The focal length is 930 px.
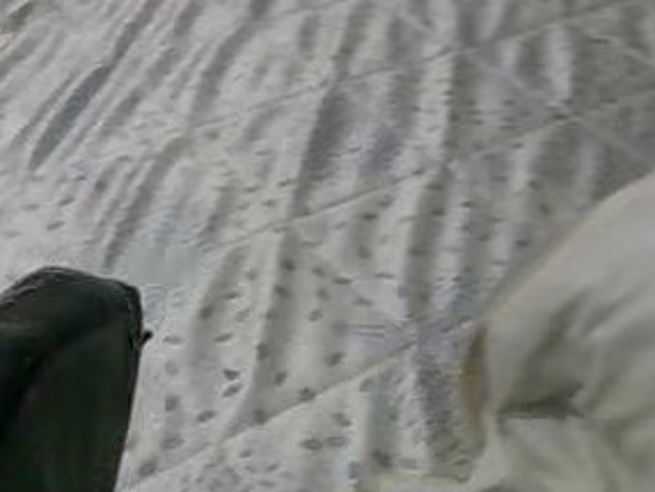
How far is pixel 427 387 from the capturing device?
1.230ft

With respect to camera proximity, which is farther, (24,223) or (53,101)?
(53,101)

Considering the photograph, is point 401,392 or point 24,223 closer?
point 401,392

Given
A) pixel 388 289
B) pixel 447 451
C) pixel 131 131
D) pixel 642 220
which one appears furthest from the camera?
pixel 131 131

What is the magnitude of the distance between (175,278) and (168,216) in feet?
0.154

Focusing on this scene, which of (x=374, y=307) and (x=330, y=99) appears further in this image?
(x=330, y=99)

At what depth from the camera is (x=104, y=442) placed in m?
0.095

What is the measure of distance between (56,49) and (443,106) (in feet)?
0.811

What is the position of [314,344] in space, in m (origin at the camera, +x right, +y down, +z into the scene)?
(-0.005, 0.042, 0.394)

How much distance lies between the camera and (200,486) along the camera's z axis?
13.38 inches

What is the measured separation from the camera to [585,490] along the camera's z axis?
0.969 ft

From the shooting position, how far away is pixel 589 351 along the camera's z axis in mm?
285

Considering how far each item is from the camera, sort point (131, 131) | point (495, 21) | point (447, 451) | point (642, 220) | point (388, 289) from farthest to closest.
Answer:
1. point (495, 21)
2. point (131, 131)
3. point (388, 289)
4. point (447, 451)
5. point (642, 220)

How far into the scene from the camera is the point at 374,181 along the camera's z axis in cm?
48.4

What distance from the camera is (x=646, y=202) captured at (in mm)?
283

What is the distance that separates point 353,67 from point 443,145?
0.315 feet

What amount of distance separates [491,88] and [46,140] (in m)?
0.259

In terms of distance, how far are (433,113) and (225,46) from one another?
0.482ft

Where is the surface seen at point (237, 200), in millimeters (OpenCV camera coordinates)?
(-45, -23, 471)

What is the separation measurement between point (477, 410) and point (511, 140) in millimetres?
226

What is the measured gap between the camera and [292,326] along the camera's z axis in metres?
0.402

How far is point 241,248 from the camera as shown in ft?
1.448

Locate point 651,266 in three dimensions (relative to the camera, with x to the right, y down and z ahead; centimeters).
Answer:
(9.6, 0.6, 27.0)
